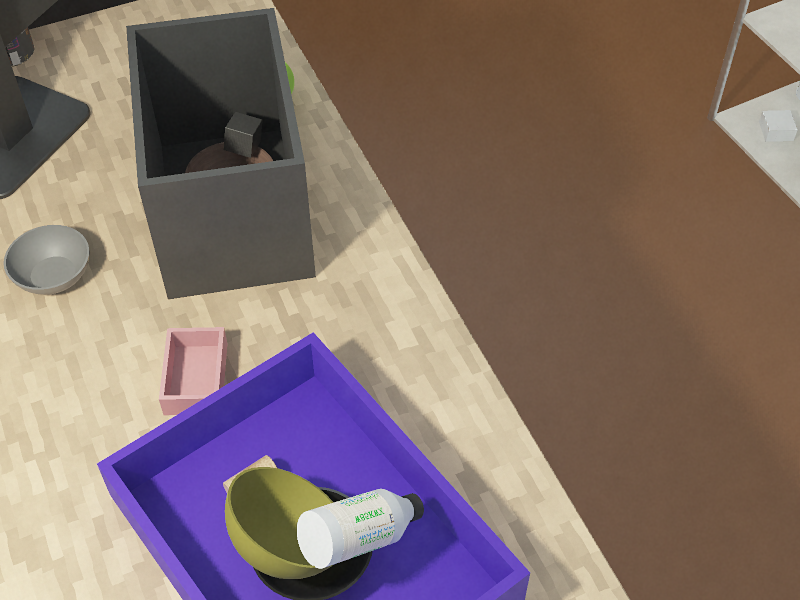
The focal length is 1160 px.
What's the camera depth reading for the cube at column 243, row 134? No need to be exact.
1.6 m

How far apart, point to point, are the bottle at column 355, row 526 and the cube at column 243, row 134? No need to be exact.
0.7 m

Distance from camera: which is greater, the bowl at column 271, row 520 or point column 116, row 98?
point column 116, row 98

Quick one: depth of the bottle at column 355, row 526? No need to be exact.
1.2 m

From the camera, how far is point column 356, row 415? No need to be exact.
1.4 m

How much is the distance from the bowl at column 271, row 520 to point column 278, row 288? No need to be exact.
0.4 m

Does the camera see point column 342, row 469 from a shorter distance than point column 544, row 127?
yep

distance camera point column 276, row 37
No need to be exact.
1.5 m

